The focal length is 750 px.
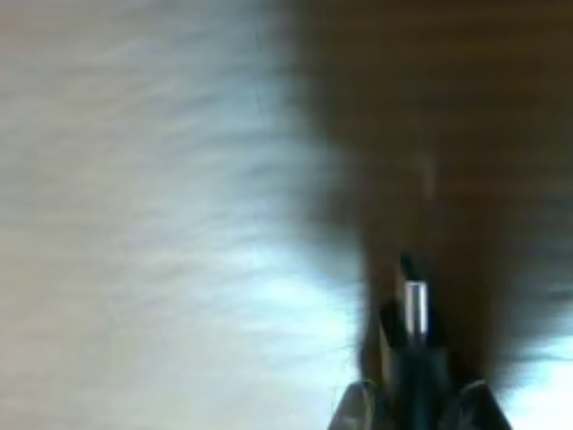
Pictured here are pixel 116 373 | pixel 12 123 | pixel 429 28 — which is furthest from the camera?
pixel 116 373

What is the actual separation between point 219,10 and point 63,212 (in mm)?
36

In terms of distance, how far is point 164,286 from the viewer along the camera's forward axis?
0.099 meters

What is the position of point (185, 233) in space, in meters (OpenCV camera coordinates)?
(-0.012, 0.002, 0.093)

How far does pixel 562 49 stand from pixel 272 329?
5.2cm

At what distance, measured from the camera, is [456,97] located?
0.238 ft

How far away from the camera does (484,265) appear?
8.3 cm

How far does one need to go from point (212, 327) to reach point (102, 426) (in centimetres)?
3.1

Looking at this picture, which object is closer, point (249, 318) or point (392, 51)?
point (392, 51)

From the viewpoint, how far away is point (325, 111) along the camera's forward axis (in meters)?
0.078

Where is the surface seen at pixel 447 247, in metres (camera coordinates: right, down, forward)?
(0.018, 0.004, 0.083)

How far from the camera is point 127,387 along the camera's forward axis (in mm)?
113

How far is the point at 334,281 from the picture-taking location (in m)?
0.091

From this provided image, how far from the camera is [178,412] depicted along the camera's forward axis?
0.371ft

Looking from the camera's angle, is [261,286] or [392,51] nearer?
[392,51]

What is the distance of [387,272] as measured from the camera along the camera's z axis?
8.8 cm

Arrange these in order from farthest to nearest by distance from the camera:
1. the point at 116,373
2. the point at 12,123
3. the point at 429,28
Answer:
the point at 116,373, the point at 12,123, the point at 429,28

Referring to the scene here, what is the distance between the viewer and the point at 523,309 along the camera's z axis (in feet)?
0.280

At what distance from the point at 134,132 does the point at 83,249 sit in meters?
0.020

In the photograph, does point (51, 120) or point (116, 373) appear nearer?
point (51, 120)

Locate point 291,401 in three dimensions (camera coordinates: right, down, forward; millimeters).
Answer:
(1, 25, 105)
